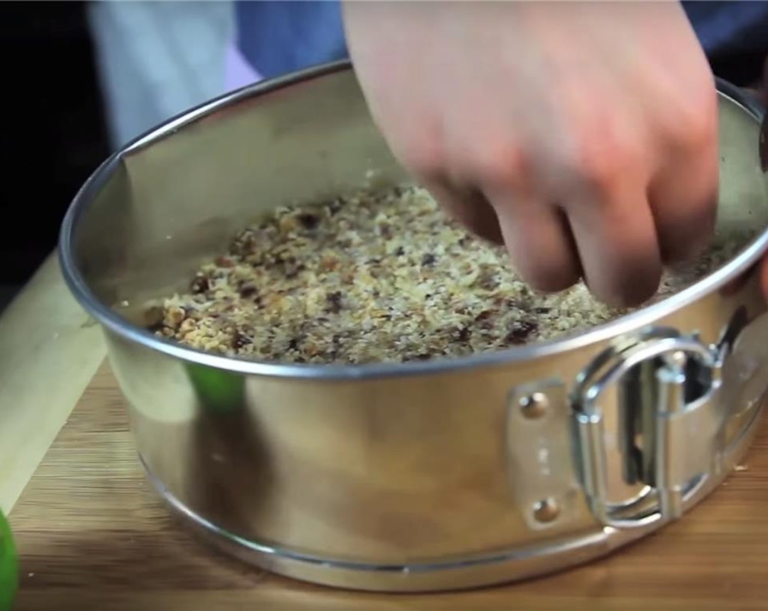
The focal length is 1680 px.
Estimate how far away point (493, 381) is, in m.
0.401
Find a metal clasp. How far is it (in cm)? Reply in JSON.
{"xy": [649, 424], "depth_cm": 41.2}
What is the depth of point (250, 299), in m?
0.561
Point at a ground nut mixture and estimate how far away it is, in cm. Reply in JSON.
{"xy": [372, 288], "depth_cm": 55.4}
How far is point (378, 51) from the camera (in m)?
0.398
